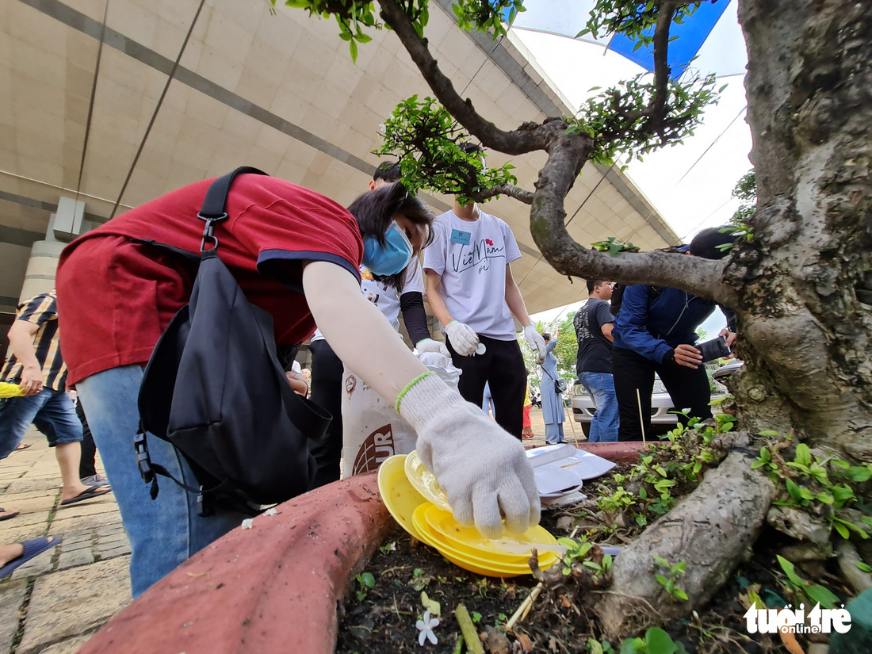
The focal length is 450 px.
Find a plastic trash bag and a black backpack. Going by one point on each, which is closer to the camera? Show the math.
Plastic trash bag: at (380, 419), depth ~ 119.1 cm
Black backpack: at (224, 390), depth ~ 64.9 cm
Depths: 64.9 < 119.1
Answer: black backpack
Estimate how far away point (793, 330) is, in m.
0.692
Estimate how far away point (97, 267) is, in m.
0.699
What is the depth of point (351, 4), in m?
0.754
